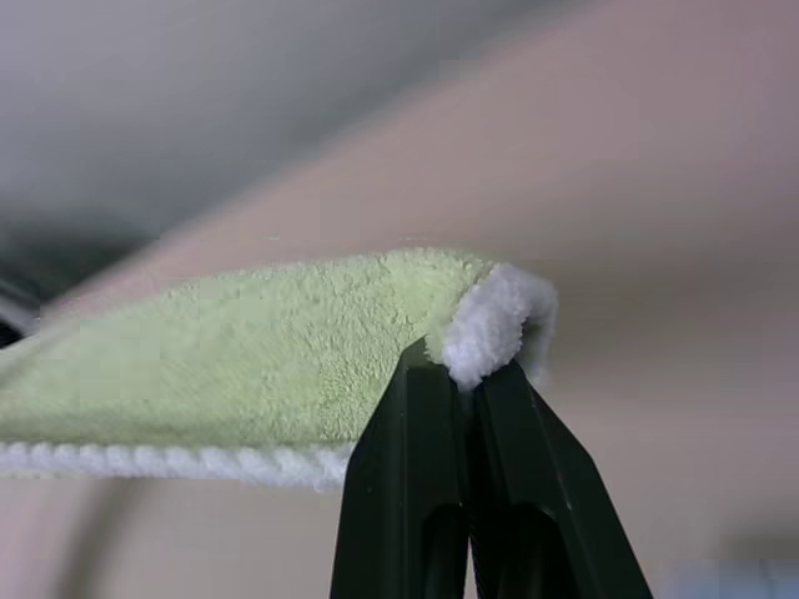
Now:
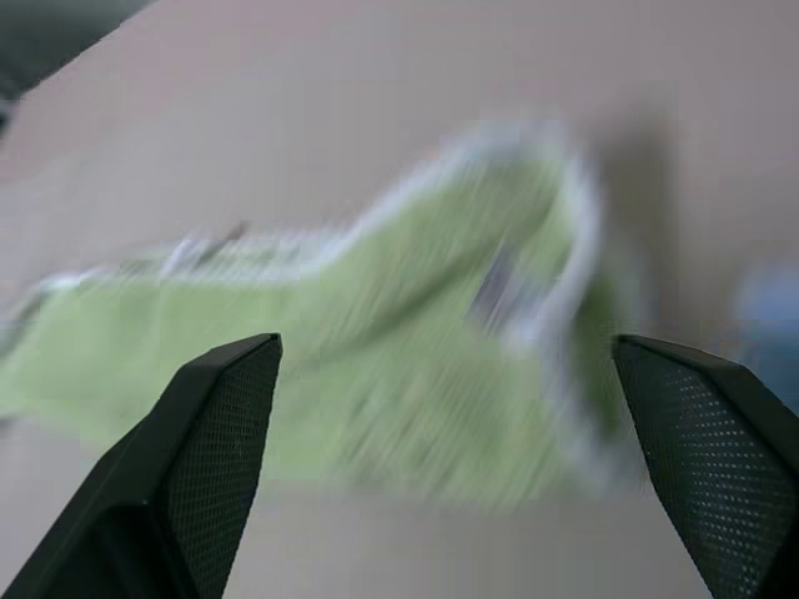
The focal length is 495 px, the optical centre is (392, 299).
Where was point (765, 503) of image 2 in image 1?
on the gripper
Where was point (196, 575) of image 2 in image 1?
on the gripper
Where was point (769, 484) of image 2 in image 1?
on the gripper
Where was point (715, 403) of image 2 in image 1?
on the gripper
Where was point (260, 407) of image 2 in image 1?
on the gripper
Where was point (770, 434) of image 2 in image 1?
on the gripper
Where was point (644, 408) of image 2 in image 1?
on the gripper
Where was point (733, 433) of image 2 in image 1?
on the gripper
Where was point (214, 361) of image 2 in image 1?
on the gripper
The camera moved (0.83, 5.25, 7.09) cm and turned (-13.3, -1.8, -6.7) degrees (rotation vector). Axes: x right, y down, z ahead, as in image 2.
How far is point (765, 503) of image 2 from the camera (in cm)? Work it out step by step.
Same point in image 1: it moves with the camera, so can't triangulate
Depth ≈ 6.1 cm
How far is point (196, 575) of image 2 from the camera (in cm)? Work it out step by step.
Same point in image 1: it moves with the camera, so can't triangulate
Depth ≈ 6.3 cm
